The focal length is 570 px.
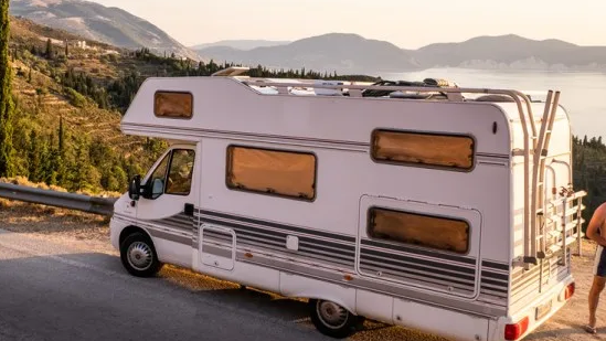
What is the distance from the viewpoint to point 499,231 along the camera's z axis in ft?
20.9

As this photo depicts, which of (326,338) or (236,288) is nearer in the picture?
(326,338)

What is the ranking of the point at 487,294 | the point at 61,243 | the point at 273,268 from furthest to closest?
the point at 61,243, the point at 273,268, the point at 487,294

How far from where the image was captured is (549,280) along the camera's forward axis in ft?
24.5

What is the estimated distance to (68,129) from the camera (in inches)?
2637

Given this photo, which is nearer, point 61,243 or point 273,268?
point 273,268

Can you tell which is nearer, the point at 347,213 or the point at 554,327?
the point at 347,213

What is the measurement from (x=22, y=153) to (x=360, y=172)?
150 feet

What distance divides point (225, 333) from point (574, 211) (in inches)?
179

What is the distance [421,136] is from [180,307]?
3.90 m

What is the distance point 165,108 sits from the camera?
27.5 ft

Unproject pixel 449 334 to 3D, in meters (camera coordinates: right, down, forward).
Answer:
(1.51, 1.74, 6.71)

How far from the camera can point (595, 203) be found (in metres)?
59.3

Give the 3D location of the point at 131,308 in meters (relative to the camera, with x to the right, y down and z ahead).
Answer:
(-2.31, 1.86, 7.63)

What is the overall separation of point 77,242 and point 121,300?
9.94 ft

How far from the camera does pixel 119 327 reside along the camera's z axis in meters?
7.01

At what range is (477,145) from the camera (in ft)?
20.9

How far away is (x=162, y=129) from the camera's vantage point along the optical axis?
837cm

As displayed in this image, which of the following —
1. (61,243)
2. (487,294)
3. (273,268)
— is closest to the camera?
(487,294)

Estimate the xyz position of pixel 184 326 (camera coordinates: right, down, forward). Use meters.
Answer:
(-1.50, 1.95, 7.26)

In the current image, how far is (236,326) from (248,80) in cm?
321

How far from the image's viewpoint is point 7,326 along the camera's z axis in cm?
666

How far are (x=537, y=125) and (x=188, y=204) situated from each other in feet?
15.0
